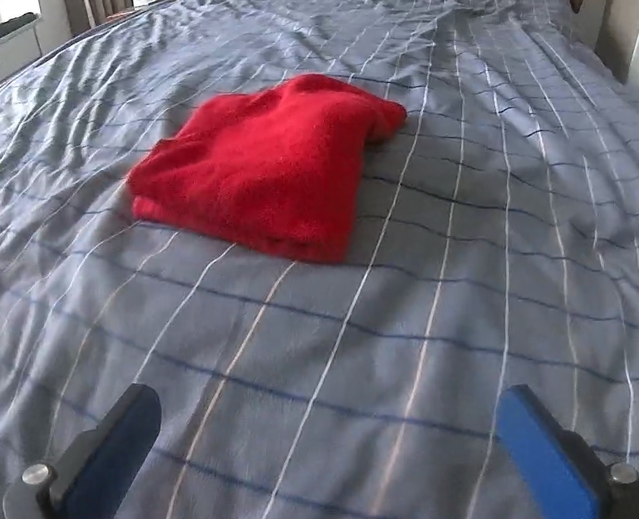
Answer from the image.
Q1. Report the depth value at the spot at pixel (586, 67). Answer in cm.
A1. Roughly 62.9 cm.

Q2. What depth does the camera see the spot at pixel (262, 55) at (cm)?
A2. It's 62.1 cm away.

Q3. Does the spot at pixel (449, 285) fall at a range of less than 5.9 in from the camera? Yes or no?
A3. No

